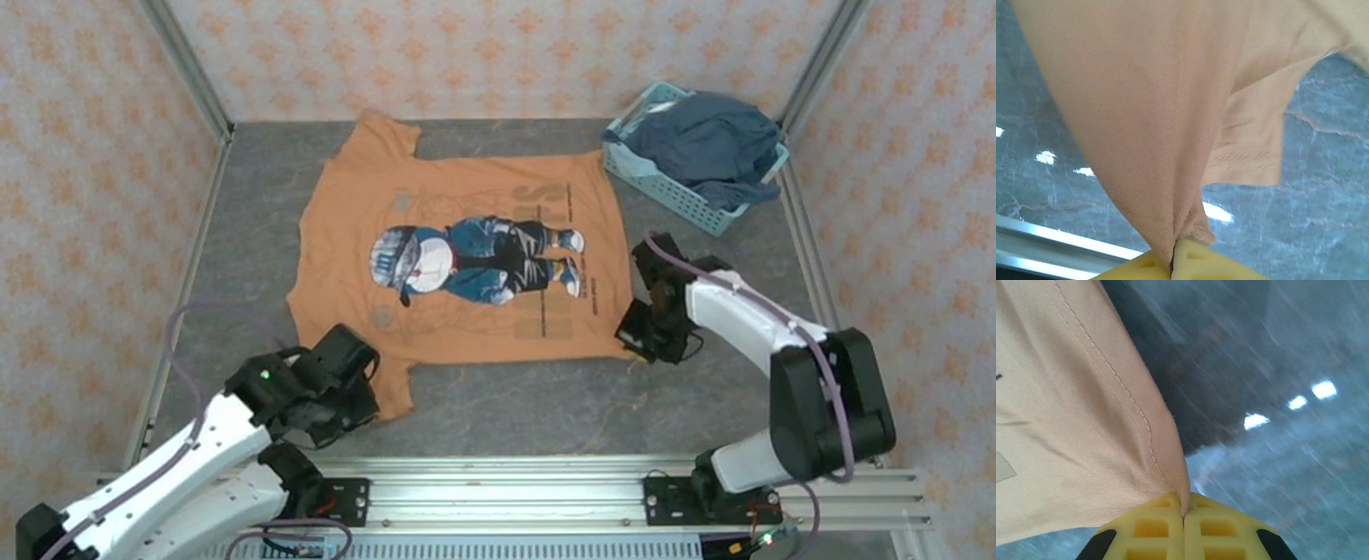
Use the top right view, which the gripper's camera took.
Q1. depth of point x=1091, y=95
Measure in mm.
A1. about 123mm

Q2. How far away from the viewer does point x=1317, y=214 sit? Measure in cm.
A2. about 19.4cm

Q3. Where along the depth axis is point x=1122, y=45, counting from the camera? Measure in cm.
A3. about 12.4cm

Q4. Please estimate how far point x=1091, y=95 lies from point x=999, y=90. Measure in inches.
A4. about 1.6in

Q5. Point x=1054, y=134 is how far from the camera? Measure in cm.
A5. about 13.5cm

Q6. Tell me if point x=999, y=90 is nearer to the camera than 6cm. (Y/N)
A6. N

